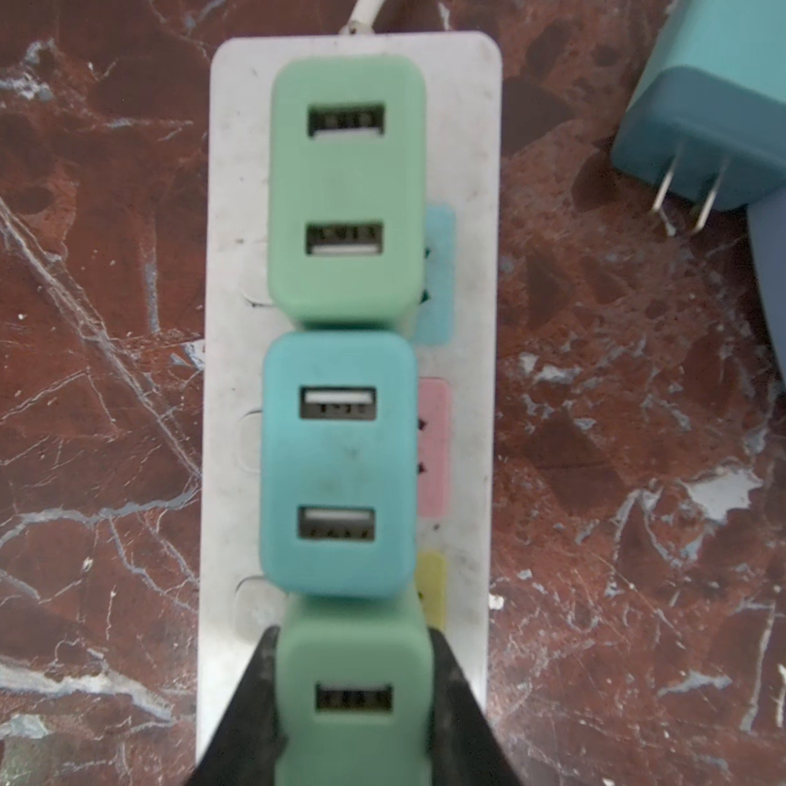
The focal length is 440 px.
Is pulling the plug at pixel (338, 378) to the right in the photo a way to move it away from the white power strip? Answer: No
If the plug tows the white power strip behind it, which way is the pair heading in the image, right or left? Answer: Left
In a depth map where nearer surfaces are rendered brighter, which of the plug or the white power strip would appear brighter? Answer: The plug
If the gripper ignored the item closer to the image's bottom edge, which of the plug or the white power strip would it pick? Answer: The white power strip
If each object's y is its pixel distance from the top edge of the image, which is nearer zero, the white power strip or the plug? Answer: The white power strip
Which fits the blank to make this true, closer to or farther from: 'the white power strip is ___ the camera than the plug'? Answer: Farther from
